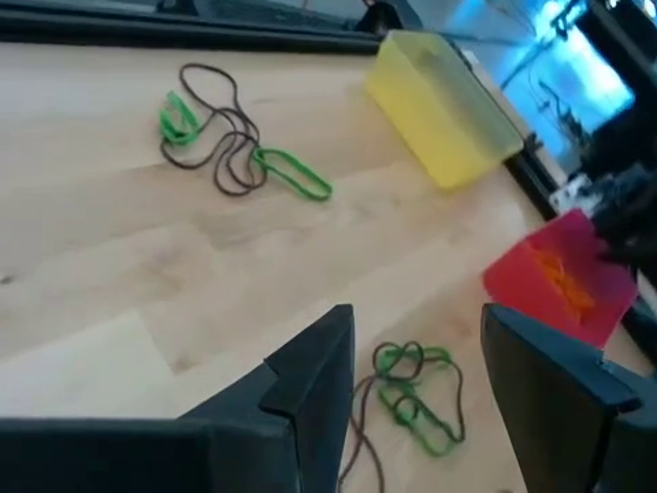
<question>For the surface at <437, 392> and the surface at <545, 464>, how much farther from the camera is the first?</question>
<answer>27.8 cm</answer>
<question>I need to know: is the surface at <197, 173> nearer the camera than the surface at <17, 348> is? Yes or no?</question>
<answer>no</answer>
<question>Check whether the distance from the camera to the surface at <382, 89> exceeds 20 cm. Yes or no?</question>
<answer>yes</answer>
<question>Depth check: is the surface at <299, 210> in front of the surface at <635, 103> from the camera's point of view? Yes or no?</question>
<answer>yes</answer>
